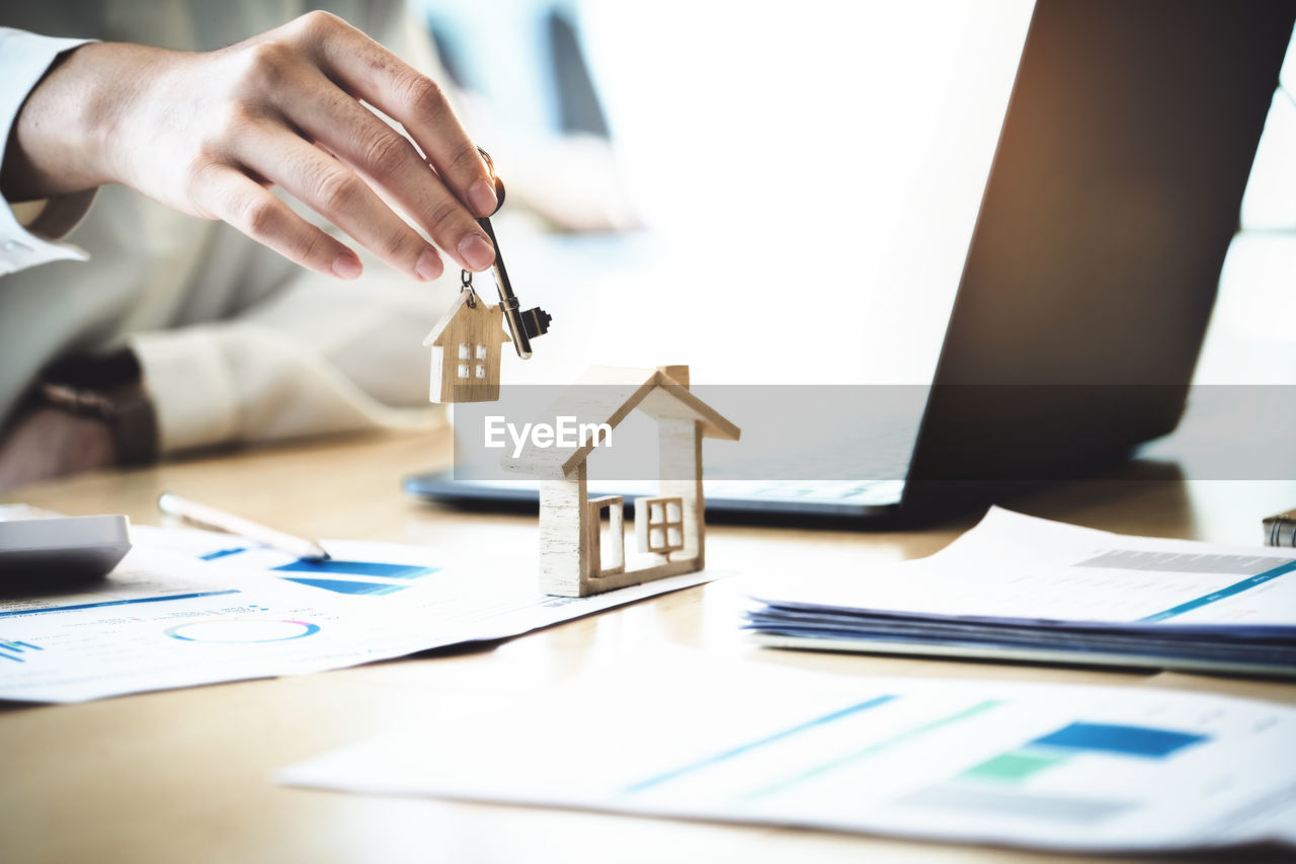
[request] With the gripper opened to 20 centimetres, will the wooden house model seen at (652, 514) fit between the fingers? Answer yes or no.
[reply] Yes
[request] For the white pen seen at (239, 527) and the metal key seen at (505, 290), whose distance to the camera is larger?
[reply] The white pen
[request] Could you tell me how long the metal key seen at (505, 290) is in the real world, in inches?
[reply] About 3 inches
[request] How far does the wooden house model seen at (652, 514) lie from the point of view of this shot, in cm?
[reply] About 76 centimetres
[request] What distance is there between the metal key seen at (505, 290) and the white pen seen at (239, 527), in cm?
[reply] About 21 centimetres
